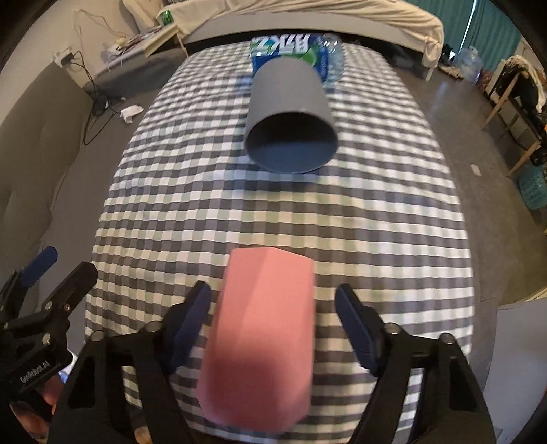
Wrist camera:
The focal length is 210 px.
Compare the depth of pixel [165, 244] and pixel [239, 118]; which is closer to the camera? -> pixel [165, 244]
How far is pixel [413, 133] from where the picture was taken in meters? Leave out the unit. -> 0.188
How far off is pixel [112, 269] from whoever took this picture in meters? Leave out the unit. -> 0.159
